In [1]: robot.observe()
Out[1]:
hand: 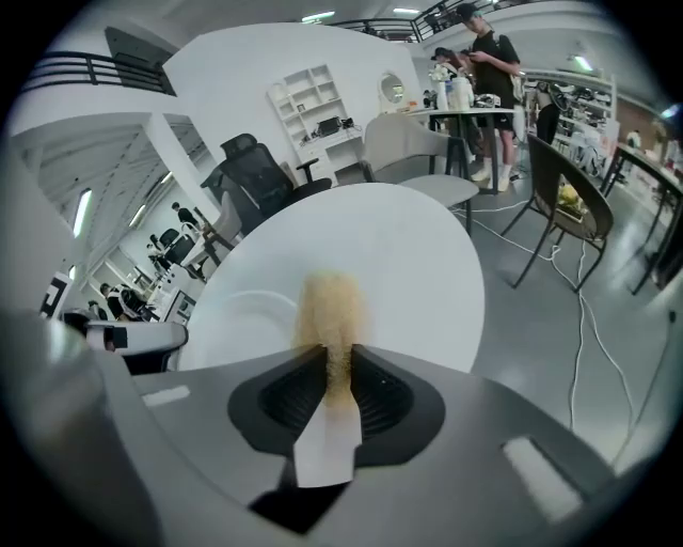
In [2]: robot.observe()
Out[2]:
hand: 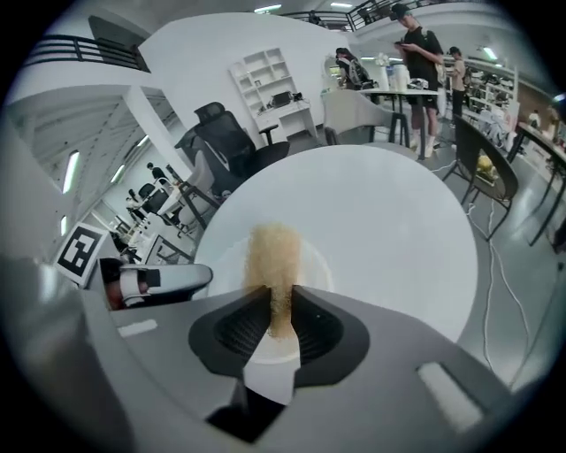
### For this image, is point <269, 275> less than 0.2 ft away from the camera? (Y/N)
N

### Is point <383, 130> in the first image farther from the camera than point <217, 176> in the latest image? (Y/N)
N

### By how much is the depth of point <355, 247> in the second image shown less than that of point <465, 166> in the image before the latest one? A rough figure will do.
1 ft

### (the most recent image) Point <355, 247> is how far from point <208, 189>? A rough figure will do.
3 ft

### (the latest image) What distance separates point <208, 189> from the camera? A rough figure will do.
3 ft

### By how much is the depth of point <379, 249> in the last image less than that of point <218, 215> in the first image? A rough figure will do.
5 ft

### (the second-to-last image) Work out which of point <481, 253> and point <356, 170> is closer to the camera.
point <481, 253>

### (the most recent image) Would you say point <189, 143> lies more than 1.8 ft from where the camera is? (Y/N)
Y

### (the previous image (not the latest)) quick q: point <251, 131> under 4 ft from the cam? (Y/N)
N

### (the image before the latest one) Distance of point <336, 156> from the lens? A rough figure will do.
7 ft

